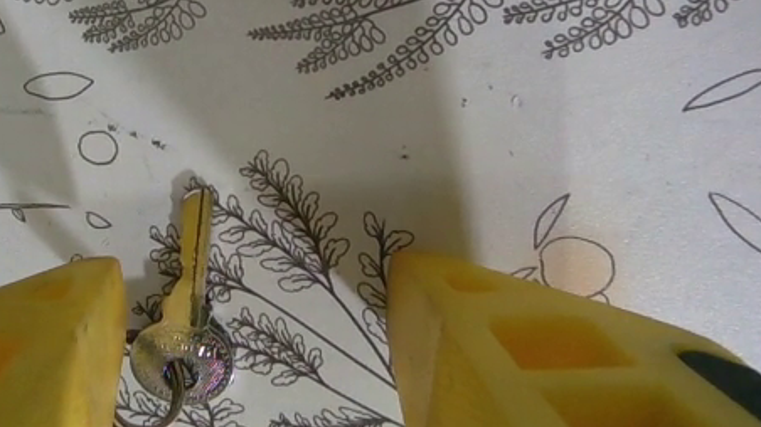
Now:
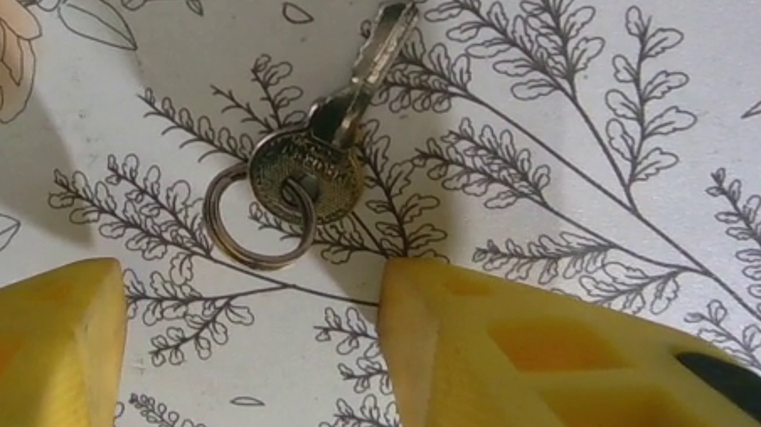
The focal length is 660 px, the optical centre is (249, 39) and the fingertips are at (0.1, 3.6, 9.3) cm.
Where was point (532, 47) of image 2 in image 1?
[290, 247]
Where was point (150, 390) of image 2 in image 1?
out of view
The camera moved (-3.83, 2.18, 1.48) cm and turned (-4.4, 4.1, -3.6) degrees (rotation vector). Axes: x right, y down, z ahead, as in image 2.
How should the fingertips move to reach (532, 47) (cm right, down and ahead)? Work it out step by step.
Same point in image 1: (290, 247)
Lens distortion: small
Without the rotation = (290, 247) rotated by (4.4, -4.1, 3.6) degrees = (231, 193)
Parallax in x = 231 - 532 = -301 px
Pixels from centre = 231 - 249 = -18 px
Depth = (focal length · move right - pixels from centre · move ahead) / parallax = (660 · (-3.83) - (-18) · 1.48) / (-301) = (-2527.8 - (-26.64)) / (-301) = -2501.16 / (-301) = 8.3 cm
Right of the camera = (x - centre x) · depth / focal length = (532 - 249) · 8.3 / 660 = 3.6 cm
Down from the camera = (y - centre y) · depth / focal length = (47 - 39) · 8.3 / 660 = 0.1 cm
Offset = (right, down, depth) - fingertips = (3.6, 0.1, 8.3) - (0.1, 3.6, 9.3) = (3.5, -3.5, -1.0) cm
Between the fingers? no
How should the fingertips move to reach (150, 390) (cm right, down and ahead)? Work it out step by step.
Same point in image 1: out of view, so can't triangulate
Estimated depth ≈ 10.1 cm
Right of the camera = (x - centre x) · depth / focal length = (150 - 249) · 10.1 / 660 = -1.5 cm
Down from the camera = (y - centre y) · depth / focal length = (390 - 39) · 10.1 / 660 = 5.4 cm
Offset = (right, down, depth) - fingertips = (-1.5, 5.4, 10.1) - (0.1, 3.6, 9.3) = (-1.6, 1.8, 0.8) cm
Between the fingers? no
